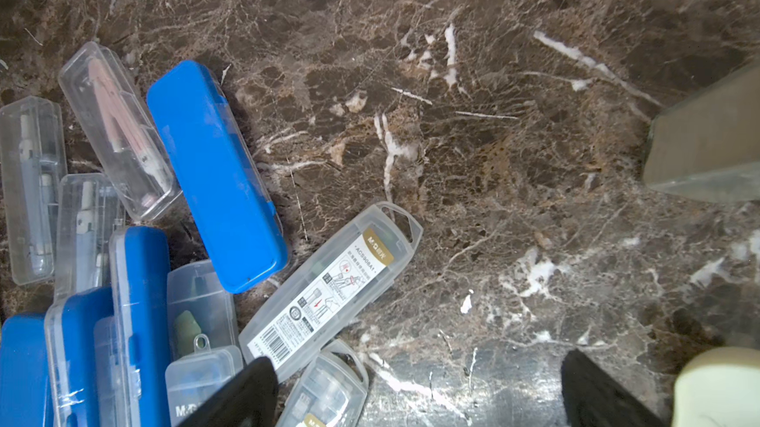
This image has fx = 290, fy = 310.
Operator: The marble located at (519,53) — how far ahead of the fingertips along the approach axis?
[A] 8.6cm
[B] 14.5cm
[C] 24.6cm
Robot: B
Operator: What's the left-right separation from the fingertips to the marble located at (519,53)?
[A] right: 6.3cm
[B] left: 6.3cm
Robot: A
